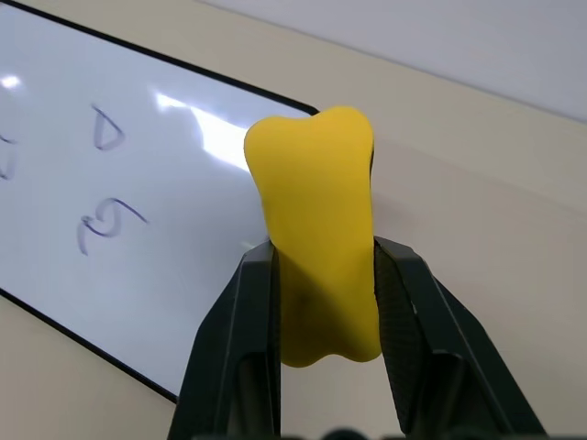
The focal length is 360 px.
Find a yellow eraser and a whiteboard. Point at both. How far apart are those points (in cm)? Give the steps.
Yellow eraser: at (308, 162), depth ~ 8.9 cm
Whiteboard: at (131, 217), depth ~ 24.1 cm
Difference in the image plane ~ 11.0 cm
Depth difference = 24.1 - 8.9 = 15.2 cm
Straight-line distance = sqrt(difference in the image plane**2 + depth difference**2) = sqrt(11.0**2 + 15.2**2) = 18.8 cm
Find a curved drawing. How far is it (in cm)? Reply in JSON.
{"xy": [86, 225], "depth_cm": 24.7}
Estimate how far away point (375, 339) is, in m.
0.092
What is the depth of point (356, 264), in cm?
8.8
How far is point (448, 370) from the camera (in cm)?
6.3
